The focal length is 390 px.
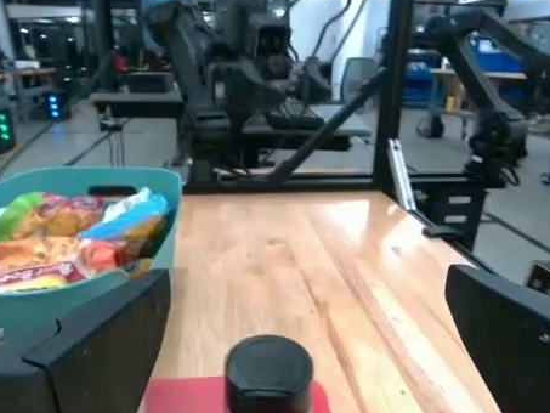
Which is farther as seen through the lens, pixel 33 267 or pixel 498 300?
pixel 33 267

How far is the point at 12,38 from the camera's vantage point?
4.712 metres

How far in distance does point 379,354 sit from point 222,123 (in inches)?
19.89

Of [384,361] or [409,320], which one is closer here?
[384,361]

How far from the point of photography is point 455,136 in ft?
17.134

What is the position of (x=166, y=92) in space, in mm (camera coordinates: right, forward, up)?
(-311, 1127, 326)

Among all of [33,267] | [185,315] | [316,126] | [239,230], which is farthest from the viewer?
[316,126]

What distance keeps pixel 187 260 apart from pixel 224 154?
315mm

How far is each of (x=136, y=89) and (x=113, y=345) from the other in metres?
1.157

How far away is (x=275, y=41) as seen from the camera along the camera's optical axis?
20.17 inches

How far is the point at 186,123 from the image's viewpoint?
71.6 centimetres

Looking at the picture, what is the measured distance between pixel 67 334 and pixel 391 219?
63.9 cm

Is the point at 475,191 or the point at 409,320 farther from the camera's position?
the point at 475,191

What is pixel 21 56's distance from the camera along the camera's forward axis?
4.810 meters

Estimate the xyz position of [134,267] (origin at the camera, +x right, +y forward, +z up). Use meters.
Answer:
(-0.144, 0.397, -0.062)

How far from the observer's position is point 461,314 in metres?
0.099

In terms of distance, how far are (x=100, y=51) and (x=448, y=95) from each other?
4.896 metres

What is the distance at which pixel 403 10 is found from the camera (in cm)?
69.5

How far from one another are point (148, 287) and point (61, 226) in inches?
12.91

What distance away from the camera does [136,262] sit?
15.85 inches

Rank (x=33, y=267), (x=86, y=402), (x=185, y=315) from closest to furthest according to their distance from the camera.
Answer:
(x=86, y=402), (x=33, y=267), (x=185, y=315)

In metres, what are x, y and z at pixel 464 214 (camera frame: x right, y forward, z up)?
(0.407, 0.850, -0.017)

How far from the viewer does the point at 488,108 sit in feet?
2.598
